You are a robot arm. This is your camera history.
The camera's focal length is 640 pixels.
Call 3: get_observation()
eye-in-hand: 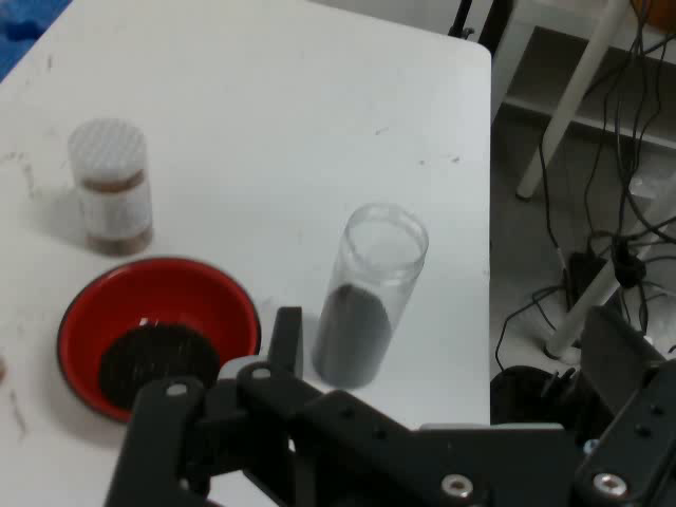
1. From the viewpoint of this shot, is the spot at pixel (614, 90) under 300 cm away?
Yes
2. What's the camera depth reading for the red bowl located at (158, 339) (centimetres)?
55.4
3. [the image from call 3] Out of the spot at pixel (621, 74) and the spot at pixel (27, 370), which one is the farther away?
spot at pixel (621, 74)
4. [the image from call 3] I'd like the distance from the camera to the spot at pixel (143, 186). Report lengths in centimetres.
57.7
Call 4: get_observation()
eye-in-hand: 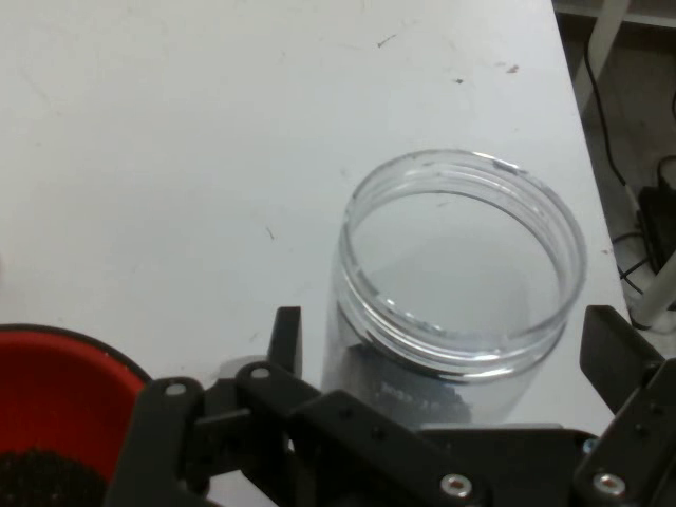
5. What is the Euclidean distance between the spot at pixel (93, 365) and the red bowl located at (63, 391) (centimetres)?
2.7
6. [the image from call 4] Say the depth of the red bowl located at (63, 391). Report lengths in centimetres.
27.9
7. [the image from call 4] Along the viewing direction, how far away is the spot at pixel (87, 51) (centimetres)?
47.3
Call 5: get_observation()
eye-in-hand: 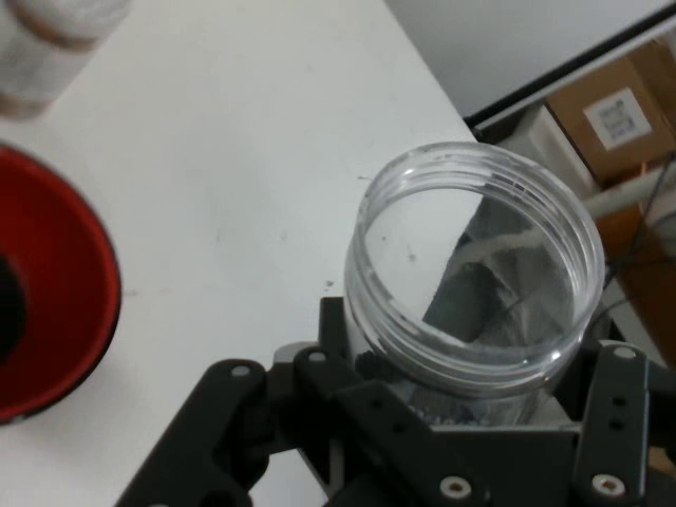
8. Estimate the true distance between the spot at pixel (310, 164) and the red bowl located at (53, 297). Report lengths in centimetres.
29.5
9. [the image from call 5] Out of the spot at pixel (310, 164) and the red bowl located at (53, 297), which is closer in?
red bowl located at (53, 297)
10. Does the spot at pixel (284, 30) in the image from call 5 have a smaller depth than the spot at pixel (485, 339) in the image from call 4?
No
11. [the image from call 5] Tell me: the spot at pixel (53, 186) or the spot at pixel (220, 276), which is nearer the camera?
spot at pixel (53, 186)
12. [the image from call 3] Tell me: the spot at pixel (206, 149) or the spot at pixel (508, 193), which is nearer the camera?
spot at pixel (206, 149)
